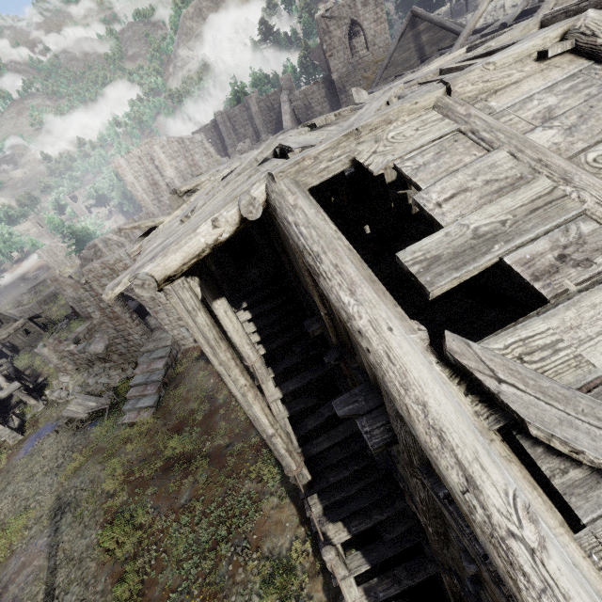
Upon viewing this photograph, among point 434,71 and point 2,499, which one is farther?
point 2,499

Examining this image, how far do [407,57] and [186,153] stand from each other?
22.8 m

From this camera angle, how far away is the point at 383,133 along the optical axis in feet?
13.4

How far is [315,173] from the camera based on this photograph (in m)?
4.11

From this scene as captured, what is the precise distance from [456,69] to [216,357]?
6.87m

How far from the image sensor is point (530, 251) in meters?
2.91

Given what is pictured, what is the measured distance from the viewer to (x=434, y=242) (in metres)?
3.19

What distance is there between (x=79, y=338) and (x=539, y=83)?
101 feet

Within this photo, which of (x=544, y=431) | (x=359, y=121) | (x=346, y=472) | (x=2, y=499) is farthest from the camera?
(x=2, y=499)

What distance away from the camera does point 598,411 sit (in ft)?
6.84

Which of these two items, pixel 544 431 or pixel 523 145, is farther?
pixel 523 145

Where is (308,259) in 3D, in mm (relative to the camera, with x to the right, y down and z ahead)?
(83, -494, 3553)

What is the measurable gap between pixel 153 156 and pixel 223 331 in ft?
81.6

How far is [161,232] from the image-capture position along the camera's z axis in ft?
19.7

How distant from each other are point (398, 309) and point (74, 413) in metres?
23.6

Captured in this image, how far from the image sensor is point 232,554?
31.7 feet

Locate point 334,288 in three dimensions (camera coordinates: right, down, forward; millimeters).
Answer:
(354, -135, 3191)

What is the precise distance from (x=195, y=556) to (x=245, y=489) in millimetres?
2397

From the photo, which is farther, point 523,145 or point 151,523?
point 151,523

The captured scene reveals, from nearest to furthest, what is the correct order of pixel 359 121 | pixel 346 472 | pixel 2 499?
pixel 359 121 → pixel 346 472 → pixel 2 499

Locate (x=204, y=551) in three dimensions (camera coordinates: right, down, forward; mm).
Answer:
(-3218, 8367, 10047)

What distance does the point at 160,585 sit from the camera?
32.0 ft

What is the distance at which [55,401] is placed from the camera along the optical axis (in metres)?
22.9
